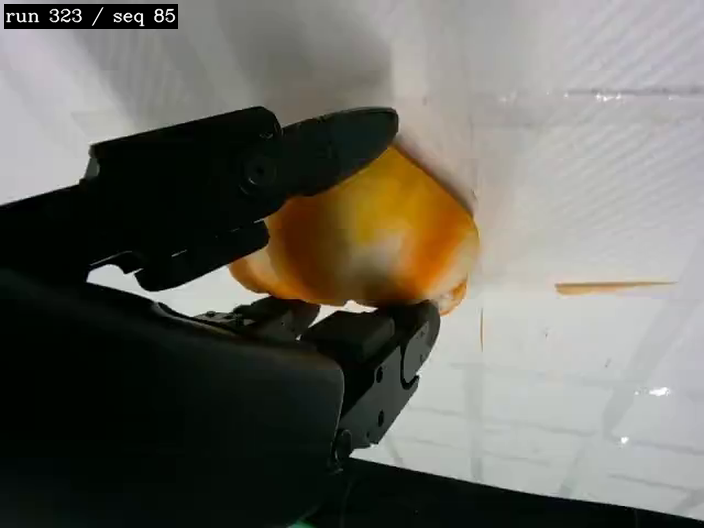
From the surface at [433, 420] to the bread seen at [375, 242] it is 26.7 centimeters.
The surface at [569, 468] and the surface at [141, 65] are 42.4 centimeters apart.
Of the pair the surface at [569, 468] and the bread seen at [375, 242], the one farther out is the surface at [569, 468].
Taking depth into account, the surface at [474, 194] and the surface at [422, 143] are 2.9 centimeters apart.
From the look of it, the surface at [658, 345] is 20.5 centimeters from the camera.
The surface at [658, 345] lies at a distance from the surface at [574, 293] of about 5.8 centimeters.
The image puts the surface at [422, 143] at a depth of 14.8 centimeters.
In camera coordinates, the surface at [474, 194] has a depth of 15.9 centimeters.
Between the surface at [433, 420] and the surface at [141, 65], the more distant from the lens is the surface at [433, 420].
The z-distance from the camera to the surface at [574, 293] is 18.9 centimeters.
